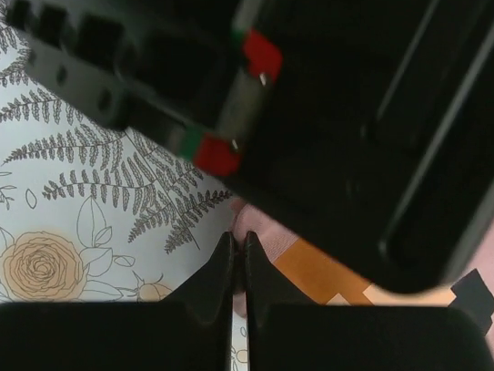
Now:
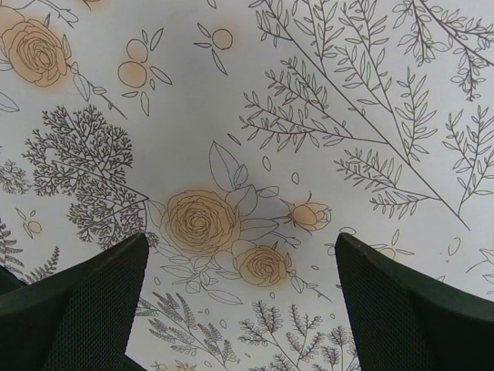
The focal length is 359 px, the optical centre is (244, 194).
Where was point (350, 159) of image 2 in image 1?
out of view
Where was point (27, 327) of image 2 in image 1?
on the gripper
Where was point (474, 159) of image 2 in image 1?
out of view
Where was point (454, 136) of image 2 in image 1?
out of view
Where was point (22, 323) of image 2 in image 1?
on the gripper
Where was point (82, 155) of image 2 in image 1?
out of view
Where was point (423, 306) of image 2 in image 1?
on the gripper
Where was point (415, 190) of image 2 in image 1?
out of view
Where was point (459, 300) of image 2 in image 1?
on the gripper
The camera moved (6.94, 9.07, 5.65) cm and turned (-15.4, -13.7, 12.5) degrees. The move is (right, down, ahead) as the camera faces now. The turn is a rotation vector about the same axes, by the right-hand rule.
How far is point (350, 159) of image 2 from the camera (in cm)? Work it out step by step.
Same point in image 1: out of view, so can't triangulate
Depth ≈ 16.4 cm
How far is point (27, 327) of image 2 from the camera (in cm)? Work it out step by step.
Same point in image 1: it moves with the camera, so can't triangulate
Depth ≈ 6.8 cm
